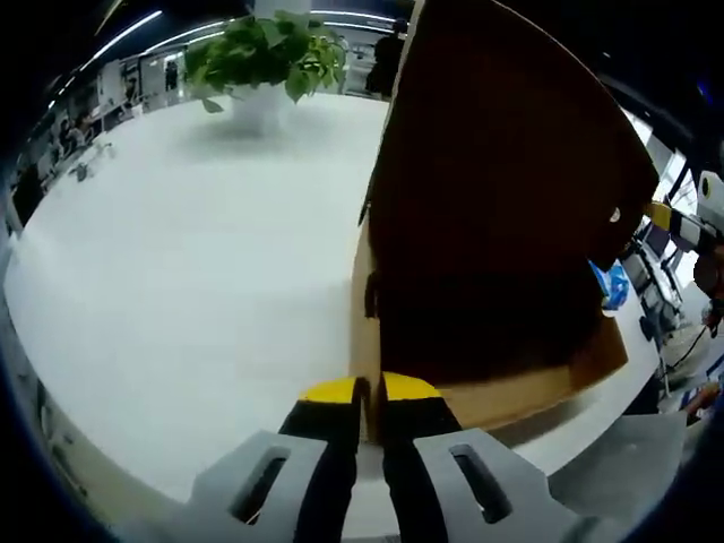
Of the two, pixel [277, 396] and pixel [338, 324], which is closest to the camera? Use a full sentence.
Comparing pixel [277, 396] and pixel [338, 324], the smaller distance from the camera belongs to pixel [277, 396].

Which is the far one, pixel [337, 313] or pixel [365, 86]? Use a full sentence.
Of pixel [337, 313] and pixel [365, 86], the camera is farther from pixel [365, 86].

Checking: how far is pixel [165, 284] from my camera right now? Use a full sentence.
The range from the camera to pixel [165, 284] is 18.6 centimeters.

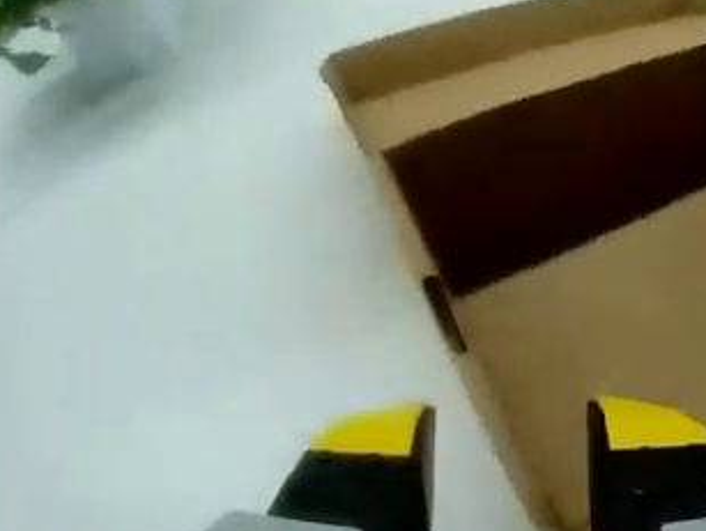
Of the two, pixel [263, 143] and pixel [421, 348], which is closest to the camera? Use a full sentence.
Comparing pixel [263, 143] and pixel [421, 348], the smaller distance from the camera belongs to pixel [421, 348].

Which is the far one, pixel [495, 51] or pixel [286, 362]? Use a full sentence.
Of pixel [495, 51] and pixel [286, 362], the camera is farther from pixel [495, 51].

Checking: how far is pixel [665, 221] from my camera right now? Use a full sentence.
The range from the camera to pixel [665, 221] is 22.1 centimeters.

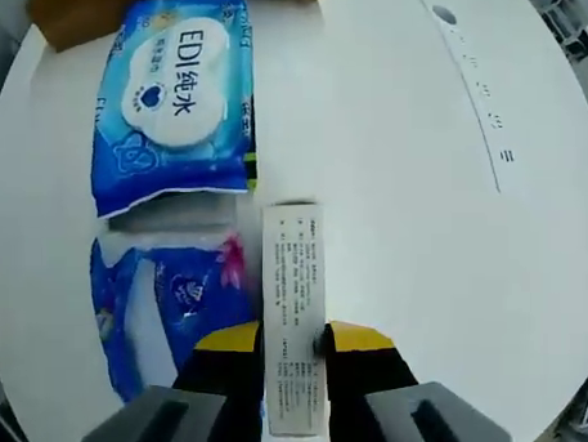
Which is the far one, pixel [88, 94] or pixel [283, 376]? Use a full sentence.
Of pixel [88, 94] and pixel [283, 376], the camera is farther from pixel [88, 94].

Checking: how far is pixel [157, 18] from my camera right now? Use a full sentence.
The range from the camera to pixel [157, 18] is 15.2 centimeters.

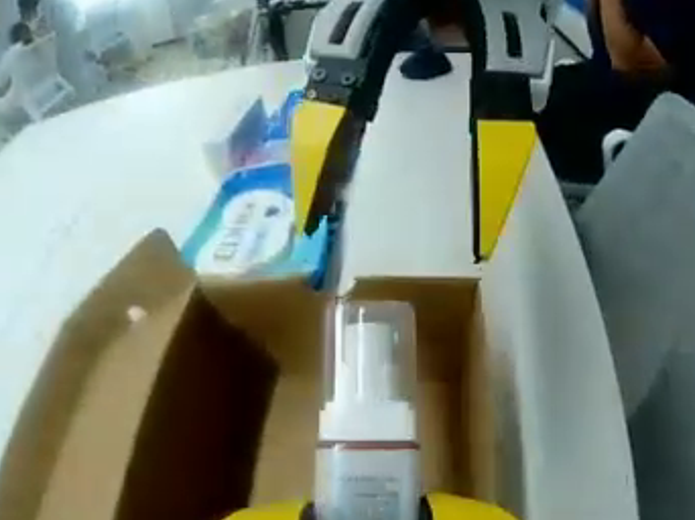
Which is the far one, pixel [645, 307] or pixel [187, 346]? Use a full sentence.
Of pixel [645, 307] and pixel [187, 346], the camera is farther from pixel [645, 307].

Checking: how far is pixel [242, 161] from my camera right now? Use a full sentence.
The range from the camera to pixel [242, 161] is 42.6 centimeters.

